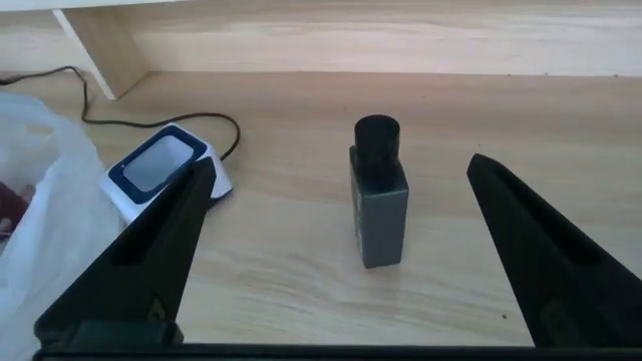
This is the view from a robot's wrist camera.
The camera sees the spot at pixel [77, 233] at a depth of thirty-one centimetres.
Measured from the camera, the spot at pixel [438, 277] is twenty-nine centimetres away.
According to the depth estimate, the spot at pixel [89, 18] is fifty-four centimetres from the camera.
